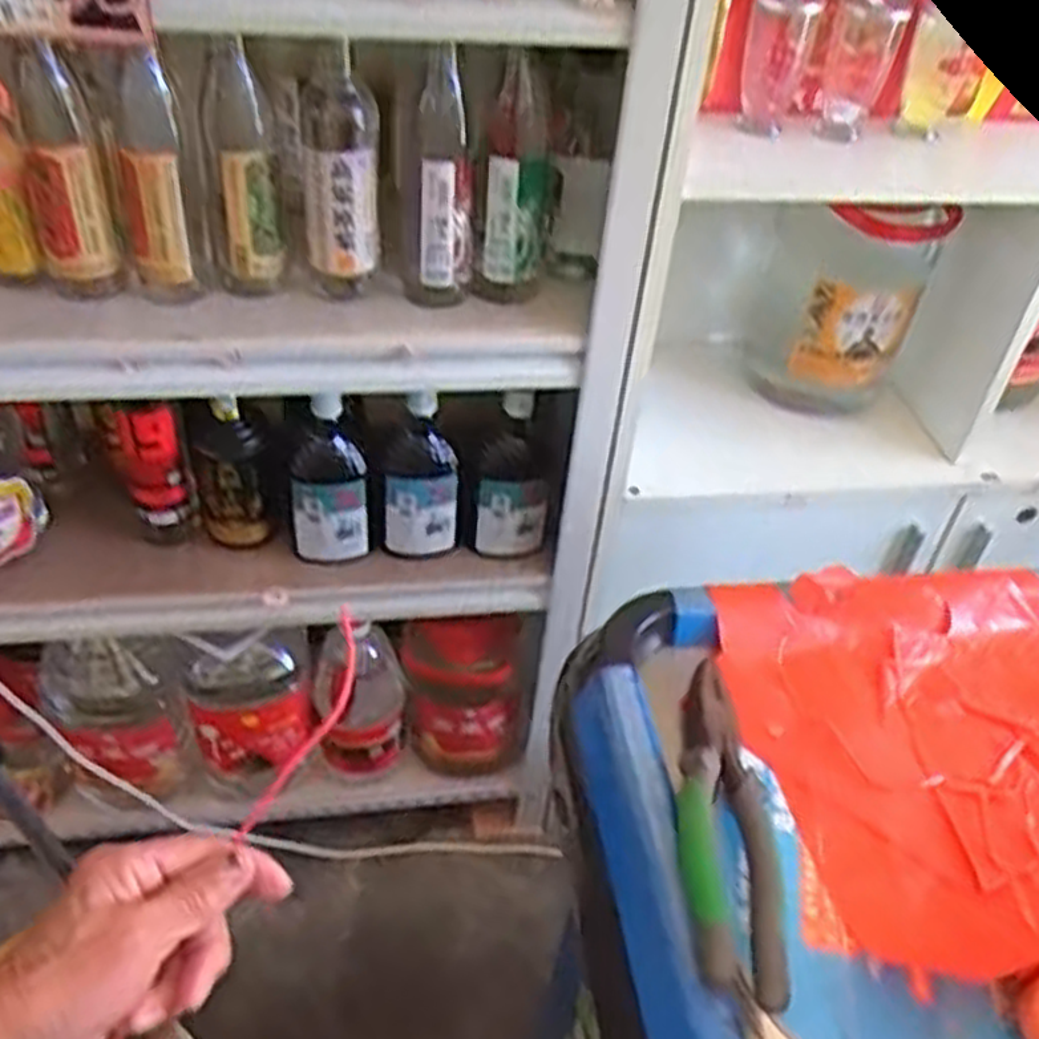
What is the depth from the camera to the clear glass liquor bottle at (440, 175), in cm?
85.0
